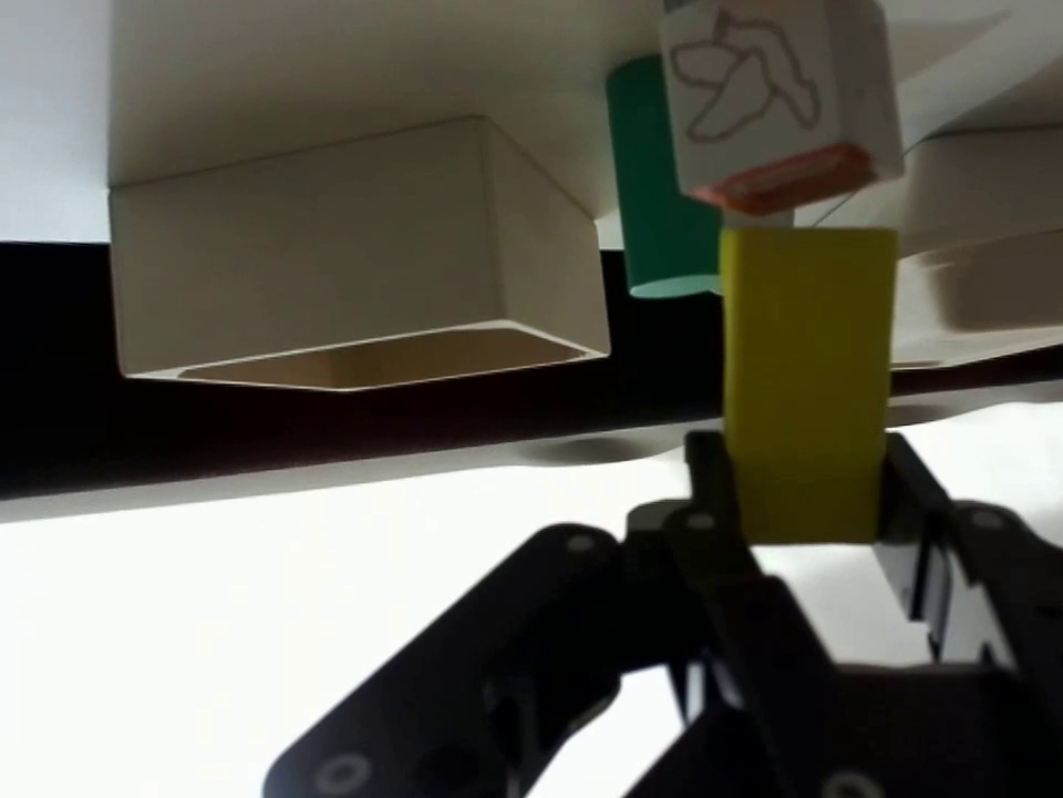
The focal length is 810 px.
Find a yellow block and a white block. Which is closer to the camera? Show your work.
Yellow block: pixel (807, 278), depth ≈ 14.1 cm
White block: pixel (374, 262), depth ≈ 24.4 cm
Depths: 14.1 < 24.4
Closer to the camera: yellow block
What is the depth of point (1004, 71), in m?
0.26
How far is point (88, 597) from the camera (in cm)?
89.7
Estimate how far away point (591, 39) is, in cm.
20.8
